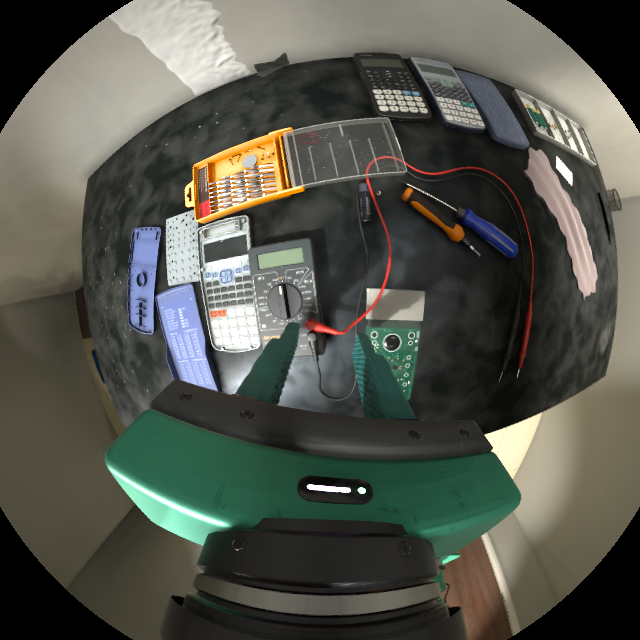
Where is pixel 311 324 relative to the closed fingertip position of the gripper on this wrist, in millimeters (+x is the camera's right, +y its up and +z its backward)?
(-14, 14, -4)

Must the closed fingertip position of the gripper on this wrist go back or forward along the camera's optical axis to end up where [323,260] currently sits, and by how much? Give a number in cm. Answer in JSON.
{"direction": "forward", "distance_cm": 2.6}

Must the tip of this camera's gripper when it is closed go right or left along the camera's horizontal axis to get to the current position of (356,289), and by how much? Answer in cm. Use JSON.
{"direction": "right", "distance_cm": 3.3}

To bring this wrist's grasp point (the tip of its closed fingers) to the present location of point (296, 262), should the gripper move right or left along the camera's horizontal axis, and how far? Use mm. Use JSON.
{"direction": "left", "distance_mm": 29}

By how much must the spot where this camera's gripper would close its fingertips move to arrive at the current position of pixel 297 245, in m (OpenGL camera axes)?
(-0.028, 0.091, -0.002)

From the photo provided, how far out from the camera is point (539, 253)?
194mm

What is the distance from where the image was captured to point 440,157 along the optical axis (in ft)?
0.63

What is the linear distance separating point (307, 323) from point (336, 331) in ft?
0.09

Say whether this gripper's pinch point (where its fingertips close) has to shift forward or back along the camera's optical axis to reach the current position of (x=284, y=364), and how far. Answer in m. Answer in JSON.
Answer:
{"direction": "back", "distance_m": 0.076}

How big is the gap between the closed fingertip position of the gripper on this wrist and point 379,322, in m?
0.07

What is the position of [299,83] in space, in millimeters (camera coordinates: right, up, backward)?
(-29, 330, -184)

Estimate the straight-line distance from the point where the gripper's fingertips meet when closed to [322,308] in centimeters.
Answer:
4.8

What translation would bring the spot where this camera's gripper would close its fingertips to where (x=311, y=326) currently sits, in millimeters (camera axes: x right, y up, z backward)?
(-14, 12, -4)

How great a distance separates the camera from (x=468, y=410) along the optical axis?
249 mm

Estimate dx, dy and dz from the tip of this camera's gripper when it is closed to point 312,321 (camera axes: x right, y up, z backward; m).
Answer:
(-0.013, 0.017, -0.004)

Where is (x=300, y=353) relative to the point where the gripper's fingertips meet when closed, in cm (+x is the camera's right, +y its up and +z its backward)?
(-2.7, -1.7, -2.4)

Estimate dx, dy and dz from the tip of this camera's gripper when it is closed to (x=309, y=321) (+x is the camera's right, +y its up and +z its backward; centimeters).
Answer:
(-1.6, 1.7, -0.4)

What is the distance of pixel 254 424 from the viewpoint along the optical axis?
0.207 feet
